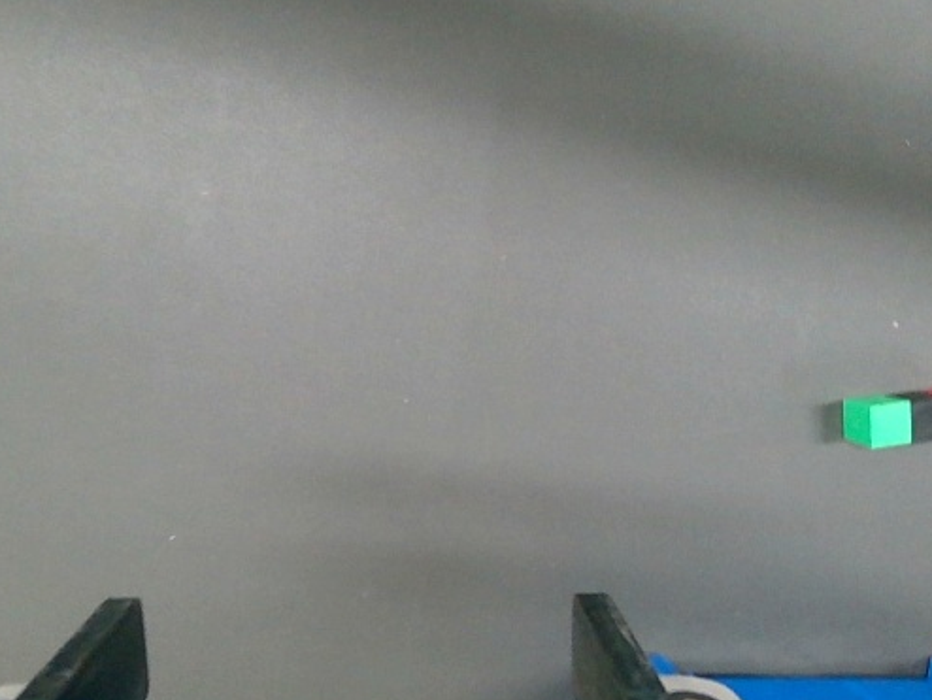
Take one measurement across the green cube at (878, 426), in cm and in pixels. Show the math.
Physical size ~ 4.5 cm
Opposite edges: (878, 395), (878, 448)
Size in the image = 448 - 395 = 53 px
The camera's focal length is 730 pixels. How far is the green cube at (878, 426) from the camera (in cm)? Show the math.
Distance from the camera = focal length * physical size / size in the image = 730 * 4.5 / 53 = 62.0 cm
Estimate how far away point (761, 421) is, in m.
0.611
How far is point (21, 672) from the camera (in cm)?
57.1
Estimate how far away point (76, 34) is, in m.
0.520
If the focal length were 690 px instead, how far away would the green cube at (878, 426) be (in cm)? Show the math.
Distance from the camera = focal length * physical size / size in the image = 690 * 4.5 / 53 = 58.6 cm
